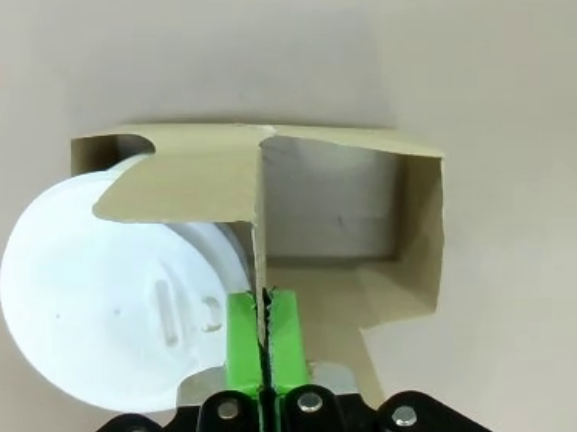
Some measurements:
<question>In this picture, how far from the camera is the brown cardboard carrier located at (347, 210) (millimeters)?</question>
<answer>It's about 357 millimeters away.</answer>
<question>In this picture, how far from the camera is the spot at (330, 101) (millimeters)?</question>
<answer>It's about 341 millimeters away.</answer>
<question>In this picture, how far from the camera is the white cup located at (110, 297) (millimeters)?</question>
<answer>It's about 175 millimeters away.</answer>
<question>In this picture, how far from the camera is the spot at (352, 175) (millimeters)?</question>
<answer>It's about 353 millimeters away.</answer>
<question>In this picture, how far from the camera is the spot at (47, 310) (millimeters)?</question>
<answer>It's about 177 millimeters away.</answer>
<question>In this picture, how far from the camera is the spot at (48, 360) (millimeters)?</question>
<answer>It's about 180 millimeters away.</answer>
